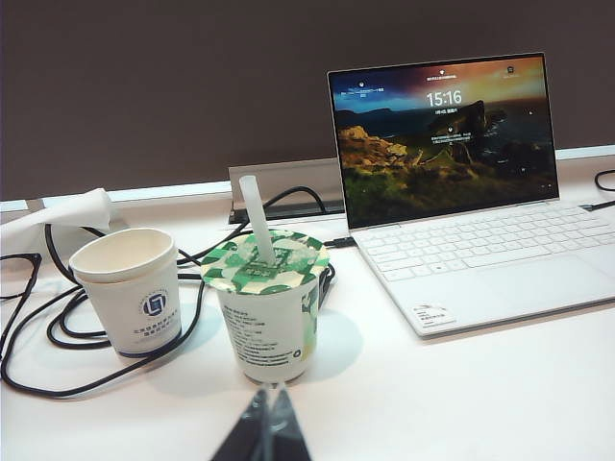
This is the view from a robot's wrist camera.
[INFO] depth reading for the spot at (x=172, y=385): 0.337 m
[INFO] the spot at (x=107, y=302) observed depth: 0.324 m
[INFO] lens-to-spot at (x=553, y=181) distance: 0.594 m
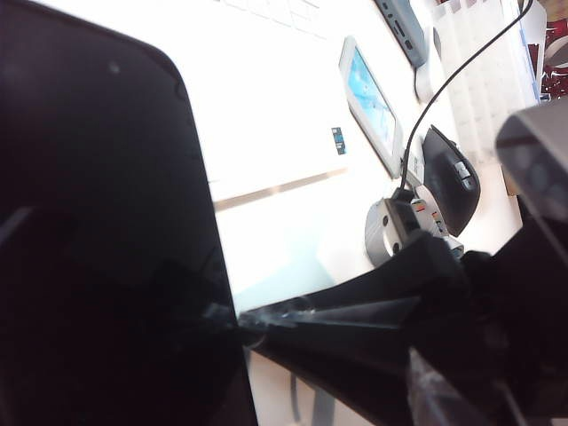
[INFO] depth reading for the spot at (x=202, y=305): 0.122 m
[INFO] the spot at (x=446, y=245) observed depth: 0.161 m
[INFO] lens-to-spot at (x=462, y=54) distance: 0.622 m
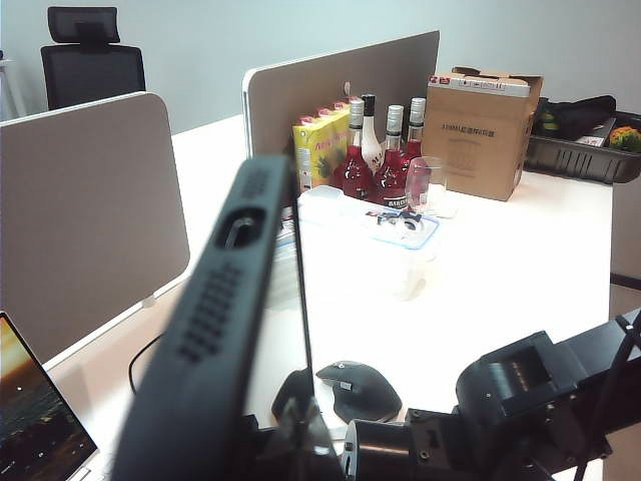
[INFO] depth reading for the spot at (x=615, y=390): 0.239 m
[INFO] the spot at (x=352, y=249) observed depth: 0.805 m
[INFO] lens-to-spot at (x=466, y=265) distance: 0.933 m
